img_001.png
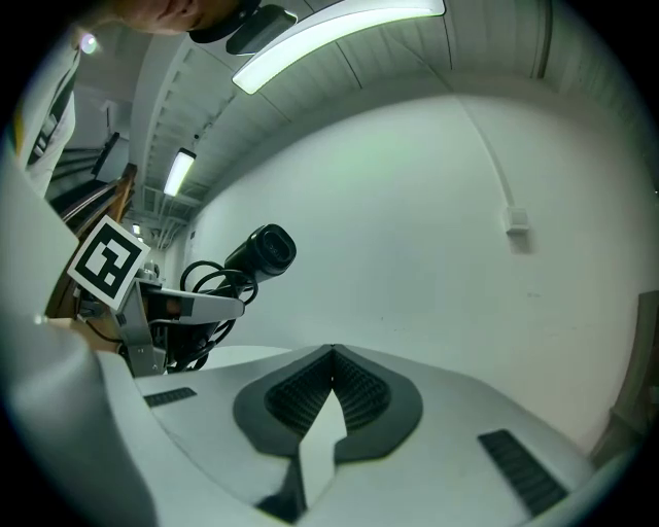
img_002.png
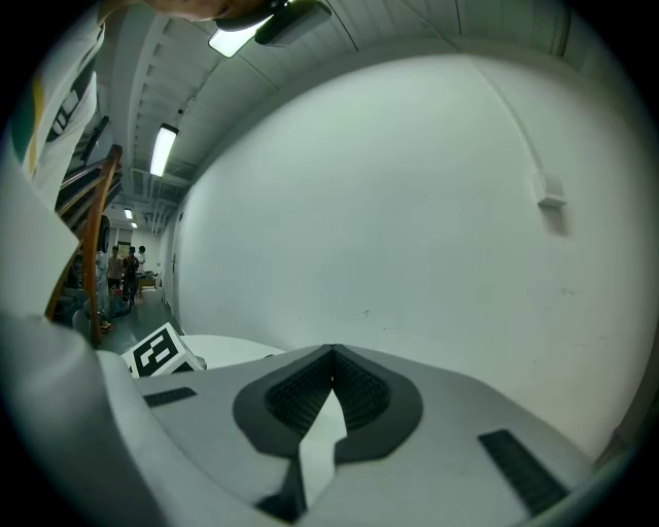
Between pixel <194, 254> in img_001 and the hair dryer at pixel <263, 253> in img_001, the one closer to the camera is the hair dryer at pixel <263, 253> in img_001.
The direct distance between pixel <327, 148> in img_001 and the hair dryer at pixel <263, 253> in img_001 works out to 102.4 centimetres.
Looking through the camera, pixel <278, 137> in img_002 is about 74.4 centimetres away.
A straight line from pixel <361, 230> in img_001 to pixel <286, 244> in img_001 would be 53.9 centimetres long.
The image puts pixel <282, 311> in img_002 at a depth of 59.9 centimetres.
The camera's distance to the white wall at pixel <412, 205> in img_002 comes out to 39.1 centimetres.
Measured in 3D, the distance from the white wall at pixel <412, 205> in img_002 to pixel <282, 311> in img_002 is 59.1 centimetres.
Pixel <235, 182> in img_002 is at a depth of 94.7 centimetres.
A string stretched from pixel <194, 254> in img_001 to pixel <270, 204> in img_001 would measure 209.2 centimetres.
